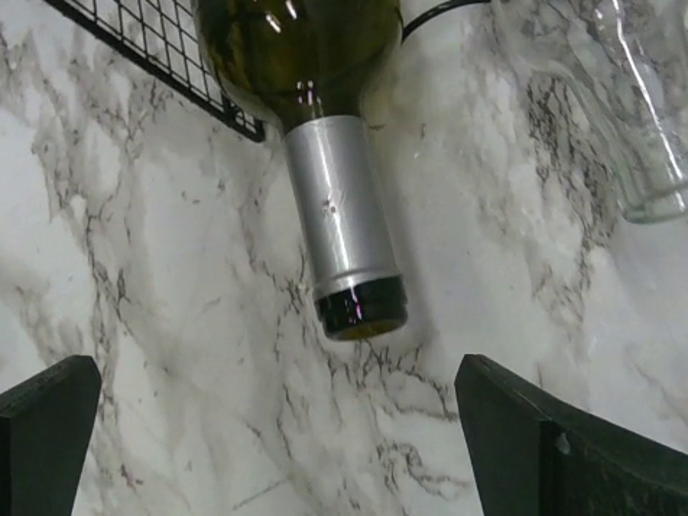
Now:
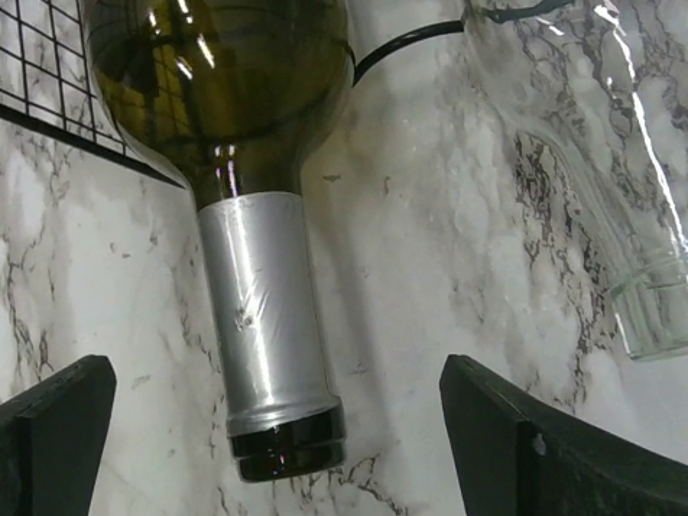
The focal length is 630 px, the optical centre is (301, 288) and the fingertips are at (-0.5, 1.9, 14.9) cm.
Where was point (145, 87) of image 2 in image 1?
[244, 39]
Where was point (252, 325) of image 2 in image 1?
[335, 213]
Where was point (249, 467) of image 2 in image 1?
[333, 317]
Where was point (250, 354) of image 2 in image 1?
[332, 234]
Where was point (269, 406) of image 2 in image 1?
[348, 271]
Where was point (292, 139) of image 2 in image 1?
[358, 81]
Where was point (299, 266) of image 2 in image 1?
[367, 175]
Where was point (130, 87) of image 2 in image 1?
[232, 39]
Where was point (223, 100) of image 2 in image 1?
[305, 48]
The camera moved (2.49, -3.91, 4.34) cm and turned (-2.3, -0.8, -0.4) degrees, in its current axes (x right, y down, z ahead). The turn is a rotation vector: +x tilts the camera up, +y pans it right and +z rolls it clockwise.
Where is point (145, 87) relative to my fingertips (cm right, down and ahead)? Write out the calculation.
Match in image 1: (244, 39)
Lens distortion: small
Corrected for the turn = (244, 39) rotated by (2.3, 0.8, 0.4) degrees = (254, 9)
Parallax in x = 254 - 145 = 109 px
Pixels from centre = 254 - 301 = -47 px
Depth = (focal length × move right - pixels from centre × move ahead) / parallax = (630 × 2.49 - (-47) × 4.34) / 109 = (1568.7 - (-203.98)) / 109 = 1772.68 / 109 = 16.3 cm
Right of the camera = (x - centre x) × depth / focal length = (145 - 301) × 16.3 / 630 = -4.0 cm
Down from the camera = (y - centre y) × depth / focal length = (87 - 288) × 16.3 / 630 = -5.2 cm
From the fingertips = (right, down, depth) - fingertips = (-4.0, -5.2, 16.3) - (-0.5, 1.9, 14.9) = (-3.5, -7.1, 1.4) cm
If I closed now, would that point be between the fingertips? no
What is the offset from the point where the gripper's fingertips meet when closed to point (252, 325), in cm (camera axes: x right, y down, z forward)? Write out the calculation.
Match in image 1: (335, 213)
Lens distortion: small
Corrected for the turn = (335, 213) rotated by (2.3, 0.8, 0.4) degrees = (345, 187)
Parallax in y = 187 - 325 = -138 px
Pixels from centre = 187 - 288 = -101 px
Depth = (focal length × move down - pixels from centre × move ahead) / parallax = (630 × (-3.91) - (-101) × 4.34) / (-138) = (-2463.3 - (-438.34)) / (-138) = -2024.96 / (-138) = 14.7 cm
Right of the camera = (x - centre x) × depth / focal length = (252 - 301) × 14.7 / 630 = -1.1 cm
Down from the camera = (y - centre y) × depth / focal length = (325 - 288) × 14.7 / 630 = 0.9 cm
From the fingertips = (right, down, depth) - fingertips = (-1.1, 0.9, 14.7) - (-0.5, 1.9, 14.9) = (-0.6, -1.0, -0.2) cm
If I closed now, would that point be between the fingertips? maybe
